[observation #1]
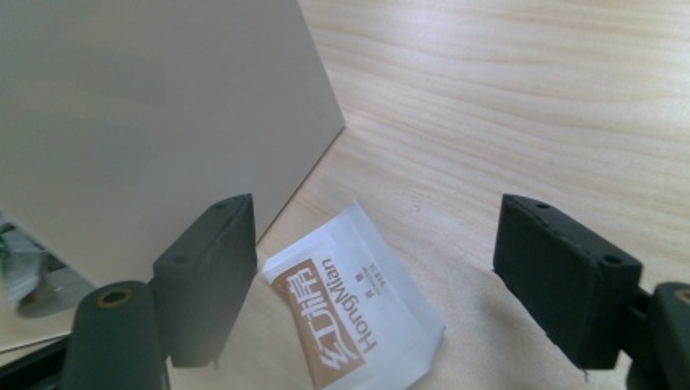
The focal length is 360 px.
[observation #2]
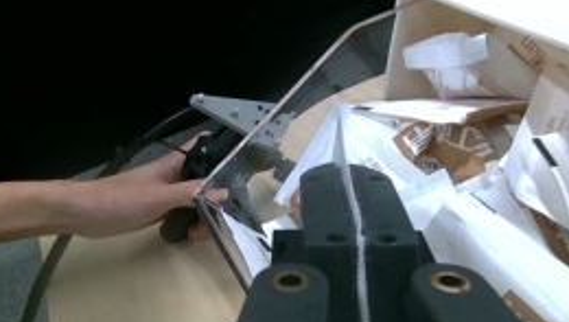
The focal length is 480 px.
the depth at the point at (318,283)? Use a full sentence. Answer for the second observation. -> Along the camera's viewing axis, the point at (318,283) is 0.069m out.
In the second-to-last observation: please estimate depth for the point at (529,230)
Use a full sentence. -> The image puts the point at (529,230) at a depth of 0.083m.
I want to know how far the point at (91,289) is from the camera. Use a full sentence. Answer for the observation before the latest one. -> The distance between the lens and the point at (91,289) is 0.118m.
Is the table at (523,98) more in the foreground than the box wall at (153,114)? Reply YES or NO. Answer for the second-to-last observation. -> NO
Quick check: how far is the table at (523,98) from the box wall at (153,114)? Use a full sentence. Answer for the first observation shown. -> The table at (523,98) and the box wall at (153,114) are 0.152m apart.
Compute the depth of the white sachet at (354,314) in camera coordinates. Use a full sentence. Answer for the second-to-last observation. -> The z-distance from the camera to the white sachet at (354,314) is 0.133m.
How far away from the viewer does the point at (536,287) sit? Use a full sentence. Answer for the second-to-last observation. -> The estimated depth of the point at (536,287) from the camera is 0.082m.
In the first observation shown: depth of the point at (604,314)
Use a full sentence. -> The range from the camera to the point at (604,314) is 0.066m.
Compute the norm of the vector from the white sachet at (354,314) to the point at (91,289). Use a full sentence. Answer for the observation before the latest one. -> The straight-line distance between the white sachet at (354,314) and the point at (91,289) is 0.091m.
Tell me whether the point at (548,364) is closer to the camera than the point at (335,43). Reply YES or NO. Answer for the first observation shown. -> YES
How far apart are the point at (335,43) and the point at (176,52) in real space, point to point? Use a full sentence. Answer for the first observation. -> The real-world distance between the point at (335,43) and the point at (176,52) is approximately 0.143m.
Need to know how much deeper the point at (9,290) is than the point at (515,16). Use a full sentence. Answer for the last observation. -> The point at (9,290) is more remote from the camera than the point at (515,16) by 1.297m.
